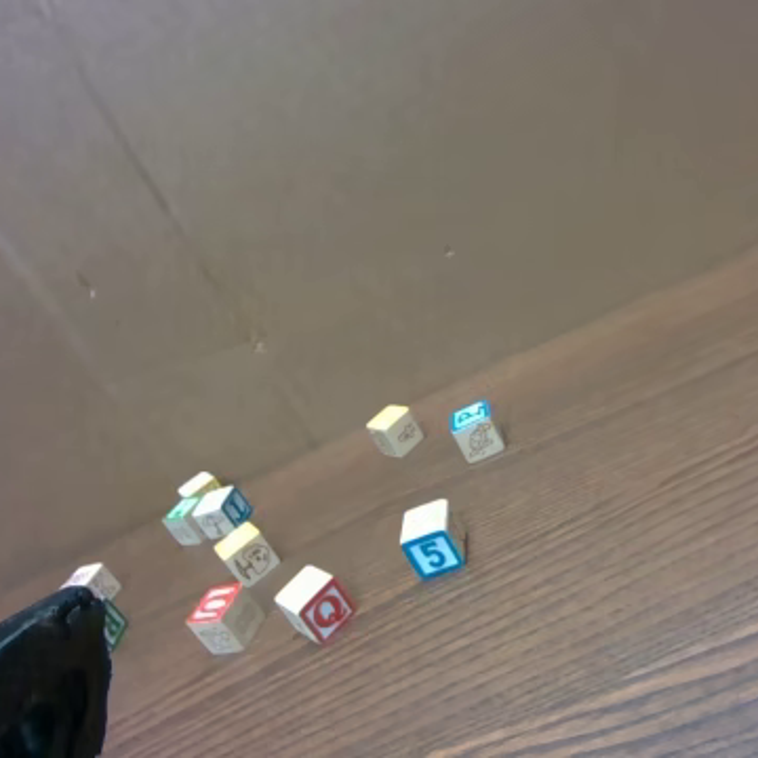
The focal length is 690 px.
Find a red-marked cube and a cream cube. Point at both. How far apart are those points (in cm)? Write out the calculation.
Red-marked cube: at (224, 622), depth: about 42.2 cm
Cream cube: at (247, 554), depth: about 48.9 cm
Offset across the image: about 2.5 cm
Depth offset = 48.9 - 42.2 = 6.7 cm
Straight-line distance = sqrt(offset across the image^2 + depth offset^2) = sqrt(2.5^2 + 6.7^2) = 7.2 cm
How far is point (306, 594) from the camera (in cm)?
40.0
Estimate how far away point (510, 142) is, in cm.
56.1
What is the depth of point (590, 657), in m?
0.310
